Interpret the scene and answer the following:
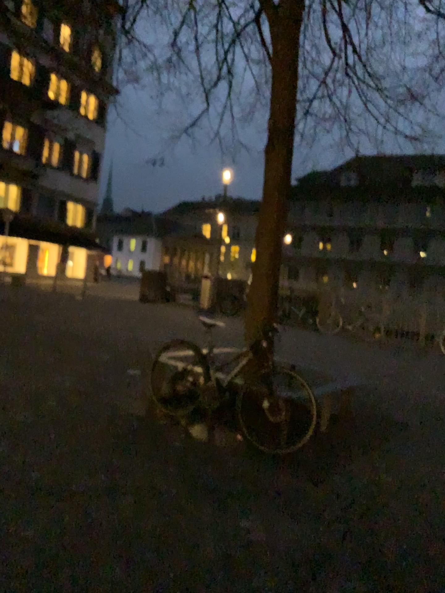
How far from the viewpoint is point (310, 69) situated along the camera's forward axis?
151 inches

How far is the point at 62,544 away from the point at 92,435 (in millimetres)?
1425

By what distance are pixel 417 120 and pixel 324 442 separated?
2.91 metres

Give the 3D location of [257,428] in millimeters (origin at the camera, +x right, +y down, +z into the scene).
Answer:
(315, 1227, 4418)

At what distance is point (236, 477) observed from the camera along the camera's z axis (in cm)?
332

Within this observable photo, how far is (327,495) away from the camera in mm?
3213

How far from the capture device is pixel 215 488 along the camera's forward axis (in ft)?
10.1

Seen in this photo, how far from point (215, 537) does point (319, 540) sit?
569 millimetres

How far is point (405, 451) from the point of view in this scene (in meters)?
4.36

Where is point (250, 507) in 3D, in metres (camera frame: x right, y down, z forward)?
(0.17, 1.26, 2.89)

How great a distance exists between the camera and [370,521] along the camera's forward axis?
2.93m

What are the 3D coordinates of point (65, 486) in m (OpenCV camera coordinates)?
(-0.89, 1.12, 2.85)

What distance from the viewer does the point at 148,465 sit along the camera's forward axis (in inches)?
129

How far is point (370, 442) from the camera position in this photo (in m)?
4.49

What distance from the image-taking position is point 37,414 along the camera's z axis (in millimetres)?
3936
